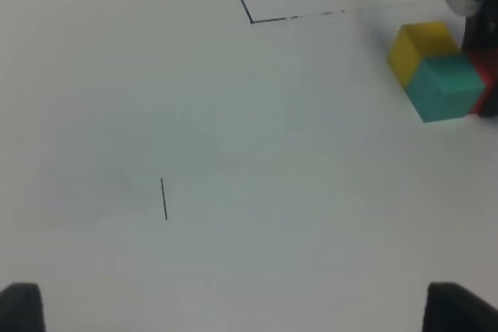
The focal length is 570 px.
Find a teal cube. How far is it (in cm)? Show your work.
Location: (444, 88)
Opposite edges: (440, 56), (449, 119)
Apparent size = √((449 - 440)² + (119 - 56)²) = 64 px
Actual size ≈ 5.2 cm
Distance from the camera = focal length · actual size / apparent size = 570 · 5.2 / 64 = 46.3 cm
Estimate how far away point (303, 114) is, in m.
0.476
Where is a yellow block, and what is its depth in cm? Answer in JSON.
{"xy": [421, 40], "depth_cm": 48.3}
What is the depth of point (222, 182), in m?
0.430
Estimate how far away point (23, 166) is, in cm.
42.5
